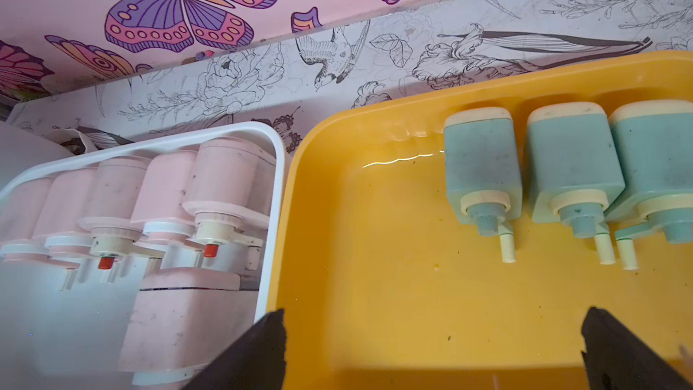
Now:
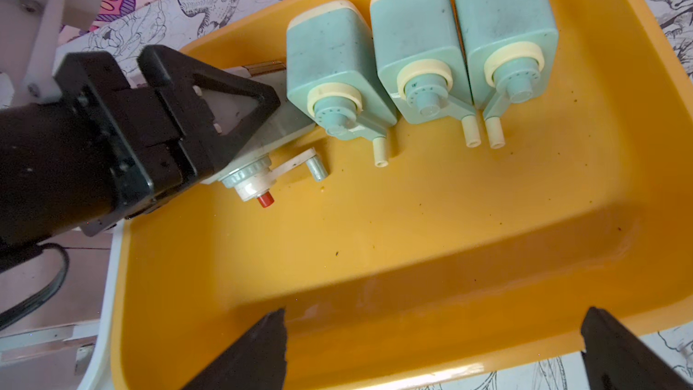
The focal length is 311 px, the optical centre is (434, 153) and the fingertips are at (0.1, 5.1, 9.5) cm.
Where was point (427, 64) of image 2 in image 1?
[593, 194]
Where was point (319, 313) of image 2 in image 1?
out of view
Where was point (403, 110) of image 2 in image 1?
[537, 214]
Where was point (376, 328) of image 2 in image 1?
out of view
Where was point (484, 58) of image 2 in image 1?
[646, 198]
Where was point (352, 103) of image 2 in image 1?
[505, 208]
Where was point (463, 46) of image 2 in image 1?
[627, 182]
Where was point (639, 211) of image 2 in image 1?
out of view
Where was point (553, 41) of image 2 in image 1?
out of view
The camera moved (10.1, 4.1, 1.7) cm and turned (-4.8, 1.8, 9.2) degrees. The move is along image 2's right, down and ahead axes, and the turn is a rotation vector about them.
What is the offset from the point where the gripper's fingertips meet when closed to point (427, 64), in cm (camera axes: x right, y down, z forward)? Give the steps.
Same point in image 1: (593, 194)
Lens distortion: small
With the camera's turn undone = (593, 194) rotated by (4.8, -1.8, -9.2) degrees = (583, 143)
Shift in x = 583 - 427 = 156 px
Pixels from centre = 583 - 434 = 149 px
Depth = (focal length * move right - pixels from centre * move ahead) / shift = (311 * 10.1 - 149 * 1.7) / 156 = (3141.1 - 253.3) / 156 = 2887.8 / 156 = 18.5 cm
Right of the camera ~ -0.4 cm
Down from the camera ~ -4.9 cm
From the fingertips = (right, down, depth) - fingertips = (-0.4, -4.9, 18.5) - (0.1, 5.1, 9.5) = (-0.5, -10.0, 9.0) cm
Between the fingers? no
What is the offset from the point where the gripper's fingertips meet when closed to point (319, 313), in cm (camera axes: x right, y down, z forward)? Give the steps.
Same point in image 1: out of view, so can't triangulate
Estimated depth ~ 23.6 cm
Right of the camera ~ -8.7 cm
Down from the camera ~ 11.3 cm
From the fingertips = (right, down, depth) - fingertips = (-8.7, 11.3, 23.6) - (0.1, 5.1, 9.5) = (-8.8, 6.2, 14.1) cm
Between the fingers? no
